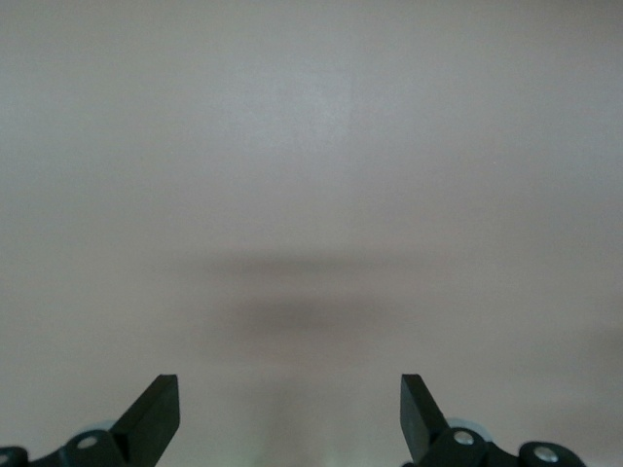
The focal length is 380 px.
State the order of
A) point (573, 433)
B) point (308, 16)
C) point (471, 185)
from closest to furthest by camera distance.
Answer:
point (308, 16) → point (471, 185) → point (573, 433)

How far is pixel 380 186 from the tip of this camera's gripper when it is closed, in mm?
446

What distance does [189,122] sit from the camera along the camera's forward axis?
557mm

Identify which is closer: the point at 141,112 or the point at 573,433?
the point at 141,112

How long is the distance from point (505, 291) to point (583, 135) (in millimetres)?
261

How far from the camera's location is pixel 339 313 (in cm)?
61.0

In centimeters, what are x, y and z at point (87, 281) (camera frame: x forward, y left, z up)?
(60.1, 36.5, -7.1)

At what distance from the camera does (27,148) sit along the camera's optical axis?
22.20 inches

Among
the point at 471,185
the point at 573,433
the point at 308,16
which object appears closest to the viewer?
the point at 308,16

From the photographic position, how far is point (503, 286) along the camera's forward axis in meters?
0.60

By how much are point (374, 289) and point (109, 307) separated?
429 mm

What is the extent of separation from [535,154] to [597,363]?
1.209 ft

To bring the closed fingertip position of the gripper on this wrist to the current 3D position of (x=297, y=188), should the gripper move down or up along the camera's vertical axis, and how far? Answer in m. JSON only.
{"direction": "up", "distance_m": 0.137}

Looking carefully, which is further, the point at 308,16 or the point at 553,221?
the point at 553,221

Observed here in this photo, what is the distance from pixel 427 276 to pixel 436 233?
2.74 inches

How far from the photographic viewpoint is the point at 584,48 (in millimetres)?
537

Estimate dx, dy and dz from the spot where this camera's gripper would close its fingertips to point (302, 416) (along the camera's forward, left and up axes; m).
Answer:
(0.479, 0.011, -0.245)

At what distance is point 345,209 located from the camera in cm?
58.0

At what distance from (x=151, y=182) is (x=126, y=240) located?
4.02 inches

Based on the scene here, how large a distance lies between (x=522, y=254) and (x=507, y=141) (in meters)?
0.18

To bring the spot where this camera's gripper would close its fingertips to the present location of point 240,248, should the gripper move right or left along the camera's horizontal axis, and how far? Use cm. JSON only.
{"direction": "left", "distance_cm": 10.5}

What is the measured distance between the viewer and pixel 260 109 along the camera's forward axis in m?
0.55

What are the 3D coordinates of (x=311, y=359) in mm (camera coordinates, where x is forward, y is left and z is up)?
(624, 4, -202)

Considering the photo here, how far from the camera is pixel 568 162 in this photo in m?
0.57

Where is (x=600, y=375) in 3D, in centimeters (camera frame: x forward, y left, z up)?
(62.9, -48.0, -23.1)

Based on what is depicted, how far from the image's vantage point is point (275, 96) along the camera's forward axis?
55.0 centimetres

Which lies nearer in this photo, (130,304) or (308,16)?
(308,16)
